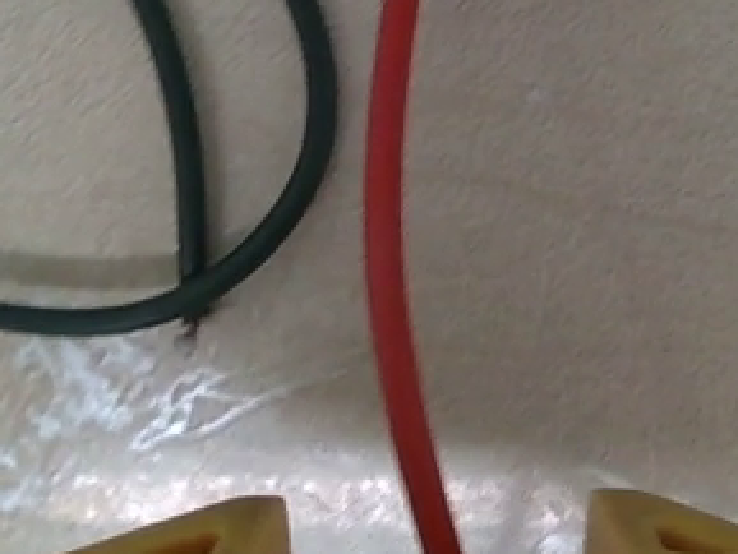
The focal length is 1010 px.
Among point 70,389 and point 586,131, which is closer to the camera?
point 586,131

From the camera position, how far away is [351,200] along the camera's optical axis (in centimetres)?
10.9

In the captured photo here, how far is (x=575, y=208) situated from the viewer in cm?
10.5

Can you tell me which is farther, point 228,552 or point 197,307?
point 197,307

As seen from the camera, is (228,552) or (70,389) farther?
(70,389)

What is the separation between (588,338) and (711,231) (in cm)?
1.7

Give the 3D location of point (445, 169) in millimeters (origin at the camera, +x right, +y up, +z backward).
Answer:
(8, 12, -106)

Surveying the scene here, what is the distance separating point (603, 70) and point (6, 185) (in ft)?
0.223

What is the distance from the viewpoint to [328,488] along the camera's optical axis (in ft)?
0.394

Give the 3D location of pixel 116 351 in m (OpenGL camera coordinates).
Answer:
(-0.029, -0.008, -0.120)

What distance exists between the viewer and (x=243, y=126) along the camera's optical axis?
0.109m

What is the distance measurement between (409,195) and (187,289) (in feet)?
0.087

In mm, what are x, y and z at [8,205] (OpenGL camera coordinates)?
(-41, 8, -117)

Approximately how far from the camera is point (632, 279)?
10.6 cm

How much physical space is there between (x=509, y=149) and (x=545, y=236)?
1.0 cm

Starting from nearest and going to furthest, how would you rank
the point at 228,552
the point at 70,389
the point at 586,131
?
the point at 228,552
the point at 586,131
the point at 70,389

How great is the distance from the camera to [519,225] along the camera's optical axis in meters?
0.107

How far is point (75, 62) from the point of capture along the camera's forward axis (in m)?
0.111

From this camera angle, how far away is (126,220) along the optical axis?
115 millimetres

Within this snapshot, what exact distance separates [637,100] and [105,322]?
6.2 cm

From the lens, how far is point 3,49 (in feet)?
0.366

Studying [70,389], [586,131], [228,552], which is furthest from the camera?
[70,389]

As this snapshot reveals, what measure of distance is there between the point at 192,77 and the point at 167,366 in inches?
1.33
